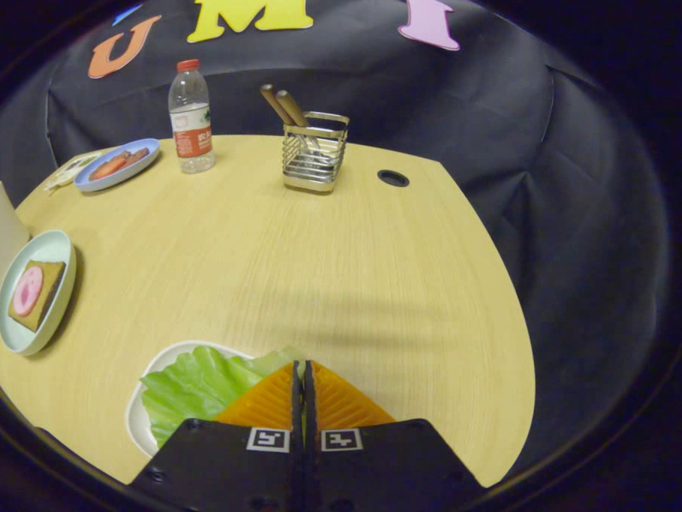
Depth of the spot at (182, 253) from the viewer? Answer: 8.4in
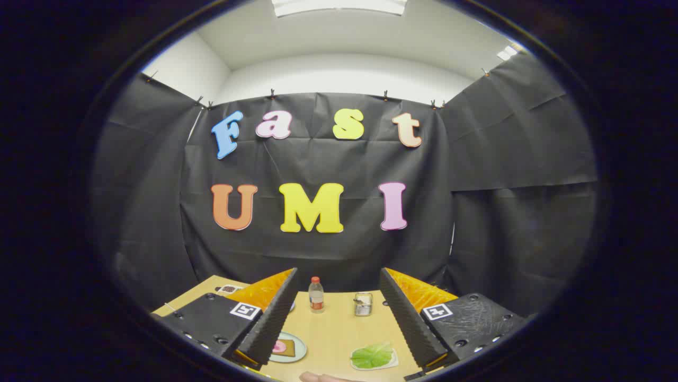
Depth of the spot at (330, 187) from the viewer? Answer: 36.5in
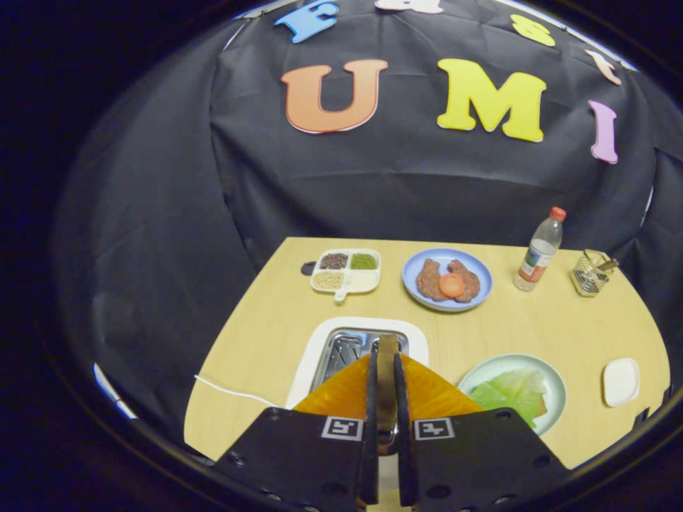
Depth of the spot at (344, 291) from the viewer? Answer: 18.4in
